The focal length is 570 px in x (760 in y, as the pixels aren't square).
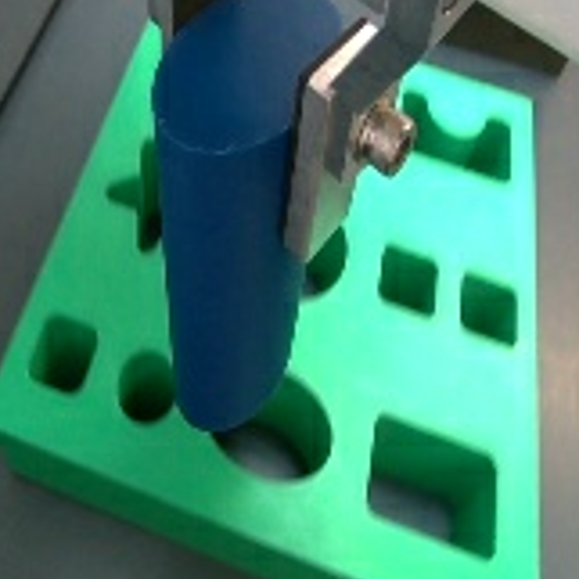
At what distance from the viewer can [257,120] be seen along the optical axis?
0.119 meters

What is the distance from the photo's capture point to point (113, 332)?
24.6 centimetres

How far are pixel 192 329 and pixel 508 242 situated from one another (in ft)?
0.658

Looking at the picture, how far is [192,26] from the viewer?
0.439ft

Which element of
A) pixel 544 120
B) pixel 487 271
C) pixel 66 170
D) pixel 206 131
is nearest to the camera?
pixel 206 131

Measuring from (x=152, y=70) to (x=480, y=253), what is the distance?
0.629 ft

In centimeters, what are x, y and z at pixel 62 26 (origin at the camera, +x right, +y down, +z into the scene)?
(-16.5, -14.4, 39.0)

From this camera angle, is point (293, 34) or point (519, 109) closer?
point (293, 34)

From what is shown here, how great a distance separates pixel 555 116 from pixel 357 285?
22.7 cm

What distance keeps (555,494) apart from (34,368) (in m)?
0.260

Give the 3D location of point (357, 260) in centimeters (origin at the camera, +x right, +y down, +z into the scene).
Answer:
(3.3, -1.1, 28.2)

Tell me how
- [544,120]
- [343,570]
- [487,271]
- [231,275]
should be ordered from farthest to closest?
[544,120] > [487,271] > [343,570] > [231,275]

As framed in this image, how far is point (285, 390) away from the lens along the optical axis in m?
0.261

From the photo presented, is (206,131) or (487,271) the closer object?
(206,131)

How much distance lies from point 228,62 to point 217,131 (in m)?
0.018

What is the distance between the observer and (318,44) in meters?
0.135

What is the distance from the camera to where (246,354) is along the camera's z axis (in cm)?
16.1

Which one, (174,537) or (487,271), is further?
(487,271)

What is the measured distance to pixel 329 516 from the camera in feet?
0.753

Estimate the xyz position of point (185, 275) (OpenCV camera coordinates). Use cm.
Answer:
(-2.7, -0.3, 14.3)

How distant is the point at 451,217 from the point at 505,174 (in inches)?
1.89

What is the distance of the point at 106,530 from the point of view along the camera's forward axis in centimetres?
25.9

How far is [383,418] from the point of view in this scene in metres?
0.254
